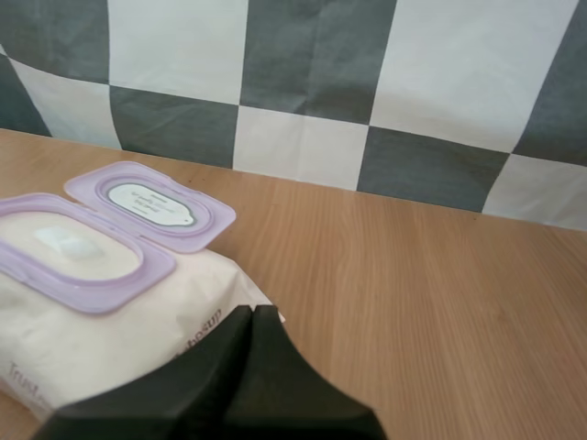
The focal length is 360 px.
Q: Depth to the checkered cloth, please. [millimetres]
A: 375 mm.
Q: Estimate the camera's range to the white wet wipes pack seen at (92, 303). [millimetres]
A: 175 mm.
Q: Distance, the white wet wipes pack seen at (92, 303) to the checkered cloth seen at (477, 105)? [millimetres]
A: 393 mm.
